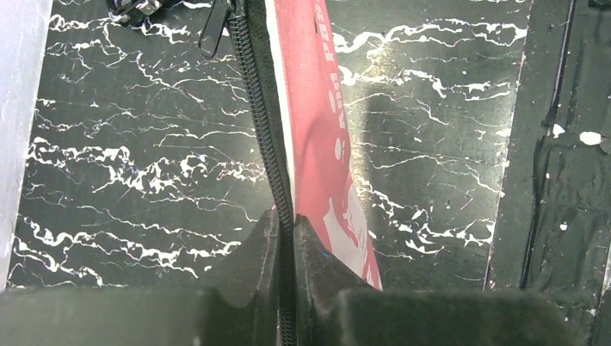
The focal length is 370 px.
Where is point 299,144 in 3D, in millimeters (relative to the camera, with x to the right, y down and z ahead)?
(-3, -11, 140)

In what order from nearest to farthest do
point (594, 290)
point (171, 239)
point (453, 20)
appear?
1. point (594, 290)
2. point (453, 20)
3. point (171, 239)

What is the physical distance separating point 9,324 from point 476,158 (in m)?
0.425

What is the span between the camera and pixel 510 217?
391 millimetres

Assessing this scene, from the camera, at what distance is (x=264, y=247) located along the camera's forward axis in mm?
103

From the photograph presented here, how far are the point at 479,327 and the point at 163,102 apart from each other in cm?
55.1

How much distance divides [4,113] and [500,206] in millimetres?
710

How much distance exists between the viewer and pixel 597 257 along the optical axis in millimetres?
366

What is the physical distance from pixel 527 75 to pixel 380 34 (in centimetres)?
16.1

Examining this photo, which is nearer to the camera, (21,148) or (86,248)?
(86,248)

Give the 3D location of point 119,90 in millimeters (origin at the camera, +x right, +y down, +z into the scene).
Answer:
(-281, -124, 551)

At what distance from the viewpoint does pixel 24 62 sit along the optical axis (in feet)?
1.912

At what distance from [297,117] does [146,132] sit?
1.485 ft

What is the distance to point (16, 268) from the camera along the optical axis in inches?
23.44

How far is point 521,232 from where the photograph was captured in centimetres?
38.8

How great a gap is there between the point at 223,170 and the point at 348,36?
23.0 centimetres

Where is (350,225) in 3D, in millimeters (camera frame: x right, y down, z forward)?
(24, 28, 200)

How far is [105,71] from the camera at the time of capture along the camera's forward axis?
0.562 meters

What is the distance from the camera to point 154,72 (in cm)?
53.3

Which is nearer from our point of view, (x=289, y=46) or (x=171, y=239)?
(x=289, y=46)

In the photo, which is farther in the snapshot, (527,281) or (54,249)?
(54,249)

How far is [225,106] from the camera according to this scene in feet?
1.622

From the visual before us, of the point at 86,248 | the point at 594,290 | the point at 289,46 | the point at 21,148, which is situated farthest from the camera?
the point at 21,148
